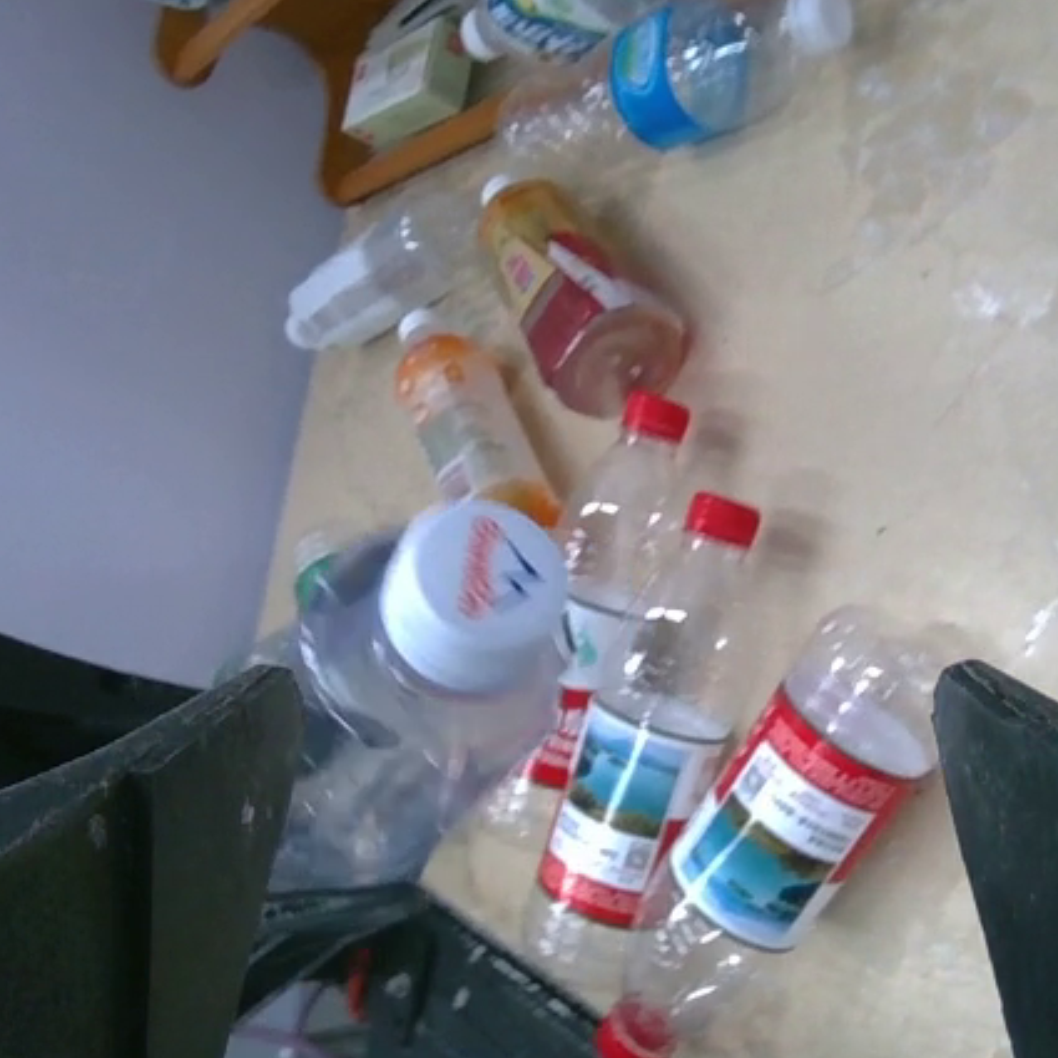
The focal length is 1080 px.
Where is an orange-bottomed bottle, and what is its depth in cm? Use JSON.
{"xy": [449, 387], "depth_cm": 62.0}
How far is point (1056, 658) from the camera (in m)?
0.388
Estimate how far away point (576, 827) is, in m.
0.472
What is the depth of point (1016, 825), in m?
0.119
